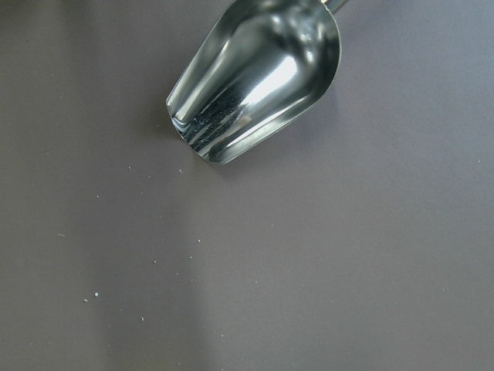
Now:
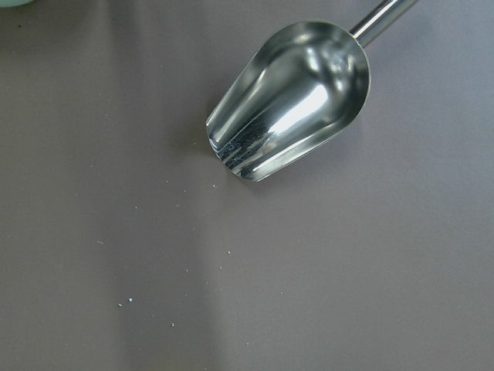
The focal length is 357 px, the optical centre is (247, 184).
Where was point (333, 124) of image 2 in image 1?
[305, 98]
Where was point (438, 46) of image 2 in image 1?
[415, 12]
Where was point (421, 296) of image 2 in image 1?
[403, 279]
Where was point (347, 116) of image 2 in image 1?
[319, 88]
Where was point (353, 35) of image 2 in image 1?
[321, 1]
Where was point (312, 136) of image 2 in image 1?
[283, 112]
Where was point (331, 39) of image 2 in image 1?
[298, 5]
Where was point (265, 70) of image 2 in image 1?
[229, 41]
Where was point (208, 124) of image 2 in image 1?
[169, 103]
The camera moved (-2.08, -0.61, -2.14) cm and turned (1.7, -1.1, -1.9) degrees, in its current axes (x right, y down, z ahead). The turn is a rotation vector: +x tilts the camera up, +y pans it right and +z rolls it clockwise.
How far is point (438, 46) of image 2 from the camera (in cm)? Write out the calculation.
Same point in image 1: (415, 12)
Lens distortion: small
With the camera's turn undone = (415, 12) rotated by (-1.7, 1.1, 1.9) degrees = (427, 29)
Parallax in y = 29 − 46 = -17 px
Pixels from centre = 29 − 184 = -155 px
Depth = (focal length × move down − pixels from centre × move ahead) ÷ parallax = (357 × (-0.61) − (-155) × (-2.14)) ÷ (-17) = (-217.77 − 331.7) ÷ (-17) = -549.47 ÷ (-17) = 32.3 cm
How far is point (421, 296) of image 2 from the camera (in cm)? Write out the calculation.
Same point in image 1: (403, 279)
Lens distortion: small
With the camera's turn undone = (403, 279) rotated by (-1.7, 1.1, 1.9) degrees = (409, 297)
Parallax in x = 409 − 421 = -12 px
Pixels from centre = 409 − 247 = 162 px
Depth = (focal length × move right − pixels from centre × move ahead) ÷ parallax = (357 × (-2.08) − 162 × (-2.14)) ÷ (-12) = (-742.56 − (-346.68)) ÷ (-12) = -395.88 ÷ (-12) = 33.0 cm
